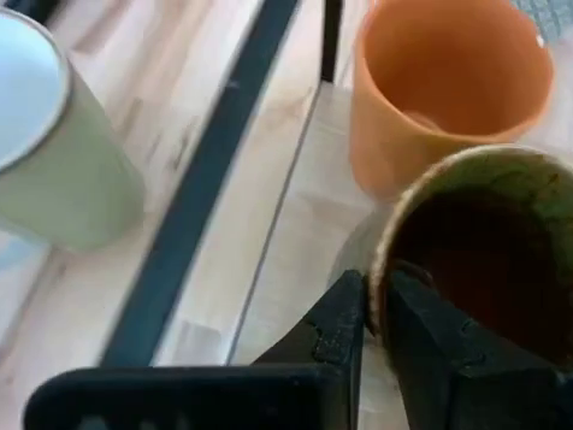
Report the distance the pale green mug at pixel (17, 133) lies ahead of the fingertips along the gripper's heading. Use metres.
0.061 metres.

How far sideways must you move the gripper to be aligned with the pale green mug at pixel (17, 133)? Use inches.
5.5 inches left.

